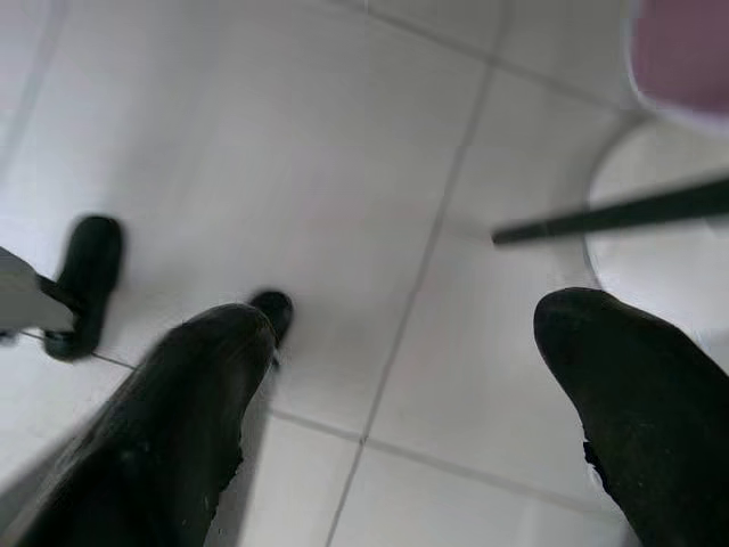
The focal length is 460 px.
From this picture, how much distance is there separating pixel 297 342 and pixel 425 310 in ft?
0.58

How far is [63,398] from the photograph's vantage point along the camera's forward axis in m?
0.59

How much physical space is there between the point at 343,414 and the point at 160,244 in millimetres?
331

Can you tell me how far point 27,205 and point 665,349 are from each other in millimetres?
705

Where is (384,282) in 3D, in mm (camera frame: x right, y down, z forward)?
(29, 20, 623)

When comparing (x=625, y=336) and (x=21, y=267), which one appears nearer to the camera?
(x=625, y=336)

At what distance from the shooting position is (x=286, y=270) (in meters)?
0.61

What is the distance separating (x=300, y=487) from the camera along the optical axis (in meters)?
0.62

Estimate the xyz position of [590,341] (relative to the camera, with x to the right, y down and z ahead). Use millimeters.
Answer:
(41, 13, 83)

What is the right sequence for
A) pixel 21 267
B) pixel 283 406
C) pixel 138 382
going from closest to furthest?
pixel 138 382, pixel 21 267, pixel 283 406

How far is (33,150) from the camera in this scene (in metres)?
0.59

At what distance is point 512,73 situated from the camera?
643mm

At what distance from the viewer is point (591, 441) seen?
0.09 m

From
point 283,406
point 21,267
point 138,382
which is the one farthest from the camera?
point 283,406

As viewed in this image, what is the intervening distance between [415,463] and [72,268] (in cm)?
51.7

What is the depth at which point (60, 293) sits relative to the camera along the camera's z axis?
0.53m

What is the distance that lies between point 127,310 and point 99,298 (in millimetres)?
35

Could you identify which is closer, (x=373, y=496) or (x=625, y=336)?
(x=625, y=336)

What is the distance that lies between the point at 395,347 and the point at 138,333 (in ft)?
1.11

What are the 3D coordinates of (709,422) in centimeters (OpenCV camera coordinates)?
(4.5, 2.0, 6.0)

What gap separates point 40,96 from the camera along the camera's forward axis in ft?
1.92

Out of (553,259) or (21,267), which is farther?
(553,259)

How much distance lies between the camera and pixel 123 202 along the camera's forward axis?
59.5 centimetres
